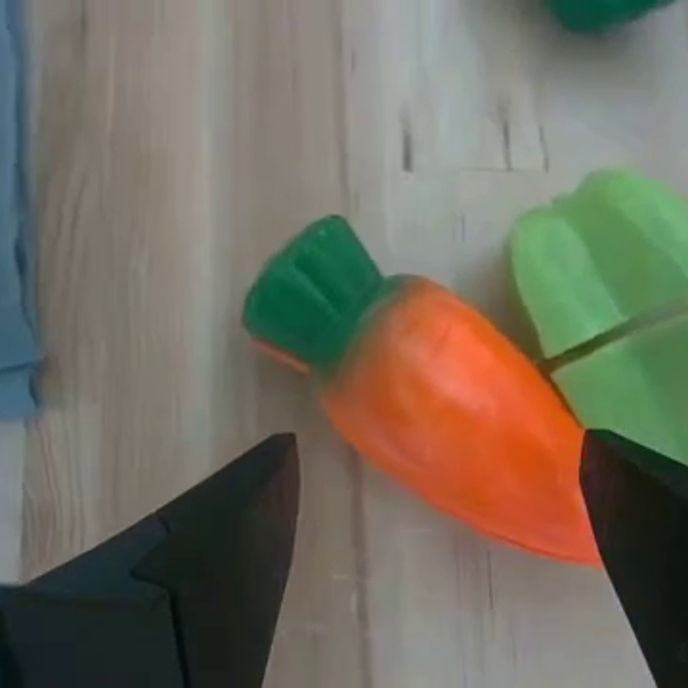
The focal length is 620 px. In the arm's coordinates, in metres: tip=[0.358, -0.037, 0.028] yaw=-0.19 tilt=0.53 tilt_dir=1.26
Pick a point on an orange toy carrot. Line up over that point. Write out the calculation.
Orange toy carrot: at (442, 402)
Going straight down, the gripper lands at: (437, 451)
Error right in the picture: about 0.001 m
Error up in the picture: about 0.009 m
Picture right, in the arm's axes = (cos(yaw), sin(yaw)) = (cos(-0.19), sin(-0.19)) = (0.982, -0.189)
Picture up, in the arm's axes = (-sin(yaw), cos(yaw)) = (0.189, 0.982)
Move = error right * picture right + error up * picture up = 0.001 * (0.982, -0.189) + 0.009 * (0.189, 0.982) = (0.003, 0.009) m
Goal = tip + move = (0.358, -0.037) + (0.003, 0.009) = (0.361, -0.028) m
Length of the move = sqrt(0.003^2 + 0.009^2) = 0.009 m
Already lined up (within 0.02 m)? 0.009 < 0.02, so yes
